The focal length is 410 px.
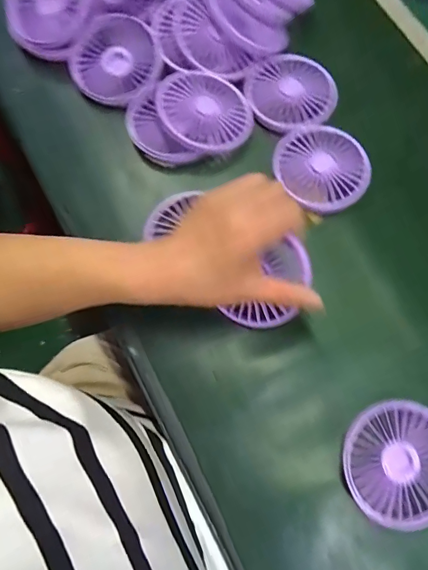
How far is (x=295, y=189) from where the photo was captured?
1.272 ft

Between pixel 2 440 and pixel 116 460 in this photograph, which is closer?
pixel 2 440

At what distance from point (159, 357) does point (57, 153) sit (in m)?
0.256

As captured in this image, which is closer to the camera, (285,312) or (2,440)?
(2,440)

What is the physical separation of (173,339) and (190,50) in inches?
11.15

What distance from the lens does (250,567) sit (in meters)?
0.286

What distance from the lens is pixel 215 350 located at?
1.190ft

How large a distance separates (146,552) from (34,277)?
203 mm

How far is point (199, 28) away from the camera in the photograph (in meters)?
0.433

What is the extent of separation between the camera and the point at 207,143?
40.0cm

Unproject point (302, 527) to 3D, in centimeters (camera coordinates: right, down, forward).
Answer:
(6.7, 18.4, 29.4)

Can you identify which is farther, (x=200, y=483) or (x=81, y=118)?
(x=81, y=118)

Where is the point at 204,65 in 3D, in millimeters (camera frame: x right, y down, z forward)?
(-7, -215, 433)

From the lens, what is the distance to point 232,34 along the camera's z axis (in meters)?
0.434

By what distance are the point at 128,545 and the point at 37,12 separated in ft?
1.607

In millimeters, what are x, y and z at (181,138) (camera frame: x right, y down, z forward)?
(-28, -132, 398)

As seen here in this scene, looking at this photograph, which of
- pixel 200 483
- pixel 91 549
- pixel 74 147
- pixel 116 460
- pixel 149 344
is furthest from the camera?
pixel 74 147

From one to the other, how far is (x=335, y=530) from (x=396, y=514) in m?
0.047

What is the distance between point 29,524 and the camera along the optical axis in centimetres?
18.6

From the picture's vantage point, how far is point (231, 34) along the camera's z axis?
17.08 inches

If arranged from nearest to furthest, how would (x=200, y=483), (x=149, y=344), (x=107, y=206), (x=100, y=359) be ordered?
(x=200, y=483), (x=149, y=344), (x=107, y=206), (x=100, y=359)

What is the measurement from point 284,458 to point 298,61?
1.262 feet

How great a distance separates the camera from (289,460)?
1.040ft
